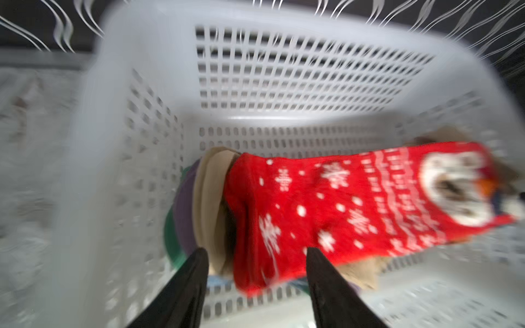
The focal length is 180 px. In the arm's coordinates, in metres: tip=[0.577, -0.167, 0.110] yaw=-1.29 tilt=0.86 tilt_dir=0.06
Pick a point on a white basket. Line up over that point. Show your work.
White basket: at (267, 82)
Going straight down, the gripper lands at: (251, 255)
Offset right in the picture: about 0.018 m
Offset up in the picture: about 0.143 m
Picture right, in the arm's axes = (cos(yaw), sin(yaw)) = (cos(-1.29), sin(-1.29)) = (0.277, -0.961)
Picture up, in the arm's axes = (-sin(yaw), cos(yaw)) = (0.961, 0.277)
Move = offset right * picture right + offset up * picture up = 0.018 * (0.277, -0.961) + 0.143 * (0.961, 0.277) = (0.142, 0.022) m
New position = tip + move = (0.577, -0.167) + (0.142, 0.022) = (0.719, -0.145) m
Length of the move = sqrt(0.142^2 + 0.022^2) = 0.144 m
Lined up before the move (within 0.02 m)? 0.144 >= 0.02, so no
